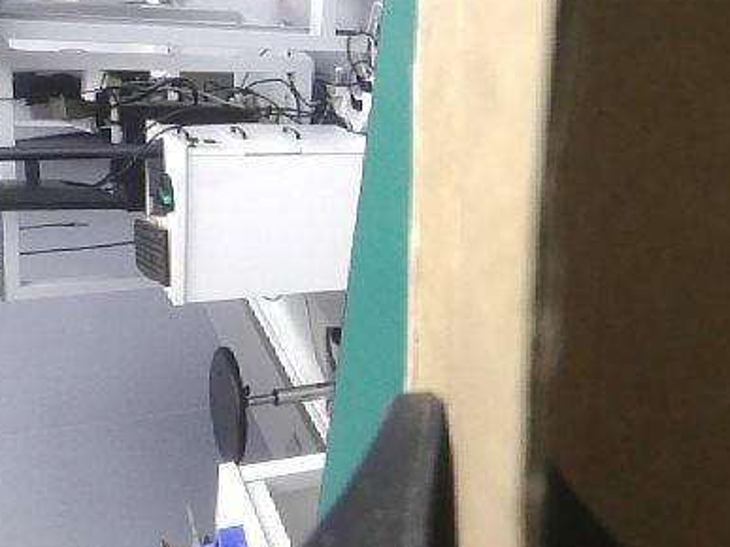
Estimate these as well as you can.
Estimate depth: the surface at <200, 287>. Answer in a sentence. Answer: The distance from the camera to the surface at <200, 287> is 3.00 metres.
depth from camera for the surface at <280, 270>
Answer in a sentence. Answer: Looking through the camera, the surface at <280, 270> is about 3.03 metres away.
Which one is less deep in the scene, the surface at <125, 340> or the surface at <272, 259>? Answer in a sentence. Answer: Of the surface at <125, 340> and the surface at <272, 259>, the shallower in depth is the surface at <272, 259>.
